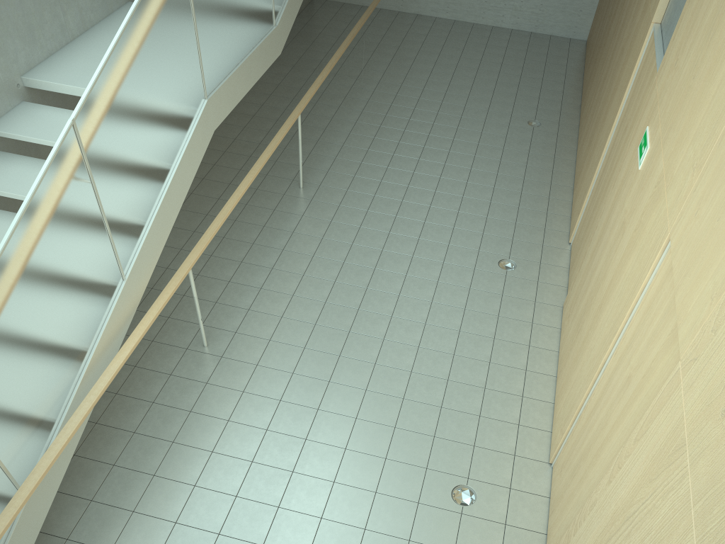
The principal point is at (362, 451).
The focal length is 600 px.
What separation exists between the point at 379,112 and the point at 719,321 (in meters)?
7.17

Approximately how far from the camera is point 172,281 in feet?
14.6

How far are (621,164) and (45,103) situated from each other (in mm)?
4721

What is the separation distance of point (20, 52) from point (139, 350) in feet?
7.84

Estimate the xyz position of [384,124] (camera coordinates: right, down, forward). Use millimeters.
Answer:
(291, -4277, 7851)

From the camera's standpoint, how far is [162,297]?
4340 mm

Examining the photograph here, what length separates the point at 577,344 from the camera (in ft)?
15.4

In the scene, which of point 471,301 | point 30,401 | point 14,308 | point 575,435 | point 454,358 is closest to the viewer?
point 14,308

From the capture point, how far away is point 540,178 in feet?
23.7

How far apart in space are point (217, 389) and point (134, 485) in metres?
1.07

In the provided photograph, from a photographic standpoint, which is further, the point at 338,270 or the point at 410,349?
the point at 338,270

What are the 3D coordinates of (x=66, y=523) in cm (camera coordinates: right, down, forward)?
(-205, 49, 418)

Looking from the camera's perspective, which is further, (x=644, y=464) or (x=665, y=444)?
(x=644, y=464)

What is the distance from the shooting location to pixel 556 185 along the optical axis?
23.5 feet

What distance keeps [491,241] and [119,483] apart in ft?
14.8

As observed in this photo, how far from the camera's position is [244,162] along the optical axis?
7113mm

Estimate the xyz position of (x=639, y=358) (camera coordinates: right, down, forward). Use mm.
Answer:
(1451, -489, 3149)

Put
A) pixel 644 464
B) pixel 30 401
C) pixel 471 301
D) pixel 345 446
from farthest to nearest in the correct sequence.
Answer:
pixel 471 301 > pixel 345 446 > pixel 30 401 > pixel 644 464

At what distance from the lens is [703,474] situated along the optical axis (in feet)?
6.71

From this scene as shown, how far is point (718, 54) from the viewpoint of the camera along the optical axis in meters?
2.95

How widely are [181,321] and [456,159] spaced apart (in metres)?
4.20

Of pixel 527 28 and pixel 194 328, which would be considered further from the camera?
pixel 527 28

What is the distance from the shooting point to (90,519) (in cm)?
420
